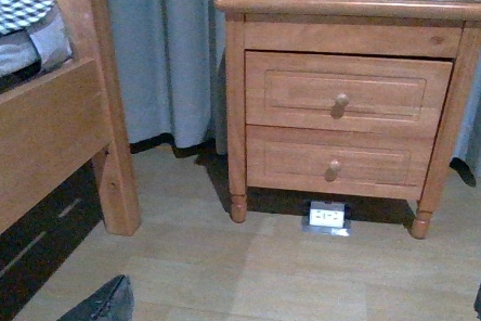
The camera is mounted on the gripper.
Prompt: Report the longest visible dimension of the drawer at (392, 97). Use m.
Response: 0.364 m.

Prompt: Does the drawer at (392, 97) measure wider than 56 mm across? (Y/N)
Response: Y.

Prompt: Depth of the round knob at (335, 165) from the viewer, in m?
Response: 0.876 m.

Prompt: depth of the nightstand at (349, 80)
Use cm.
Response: 79.4 cm.

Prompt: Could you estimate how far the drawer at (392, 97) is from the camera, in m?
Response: 0.793 m.

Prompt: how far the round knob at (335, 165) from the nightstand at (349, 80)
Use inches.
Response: 6.7 in.

